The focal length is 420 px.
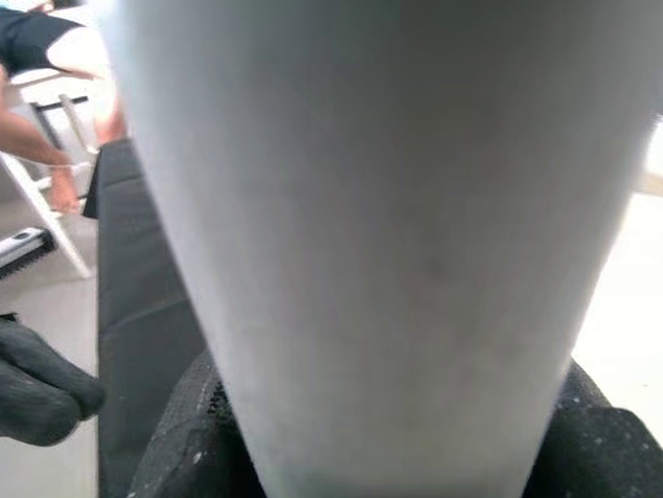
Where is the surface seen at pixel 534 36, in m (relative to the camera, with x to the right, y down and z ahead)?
(0.017, -0.018, 0.035)

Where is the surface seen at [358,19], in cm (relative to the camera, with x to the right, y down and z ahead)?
(0.2, -1.9, 3.4)

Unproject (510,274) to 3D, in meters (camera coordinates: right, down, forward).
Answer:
(0.019, 0.003, 0.046)

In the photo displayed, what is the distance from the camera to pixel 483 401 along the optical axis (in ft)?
0.18

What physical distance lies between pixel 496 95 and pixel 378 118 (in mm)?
10

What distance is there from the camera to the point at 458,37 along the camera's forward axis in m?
0.03

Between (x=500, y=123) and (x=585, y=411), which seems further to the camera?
(x=585, y=411)

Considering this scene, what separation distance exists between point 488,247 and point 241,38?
3.1 centimetres

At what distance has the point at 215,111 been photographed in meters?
0.04

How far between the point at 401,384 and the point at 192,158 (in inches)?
1.40

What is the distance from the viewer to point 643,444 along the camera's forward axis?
5.7cm

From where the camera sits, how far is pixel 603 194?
44mm

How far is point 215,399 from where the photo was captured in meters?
0.06

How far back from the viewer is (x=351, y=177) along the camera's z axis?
4.0 centimetres

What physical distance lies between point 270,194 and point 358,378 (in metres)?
0.03

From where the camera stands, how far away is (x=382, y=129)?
3.8 centimetres

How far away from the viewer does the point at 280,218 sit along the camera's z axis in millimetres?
43

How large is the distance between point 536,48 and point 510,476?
55 mm

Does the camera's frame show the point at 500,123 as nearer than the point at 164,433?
Yes

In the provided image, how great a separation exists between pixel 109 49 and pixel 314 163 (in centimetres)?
2.4
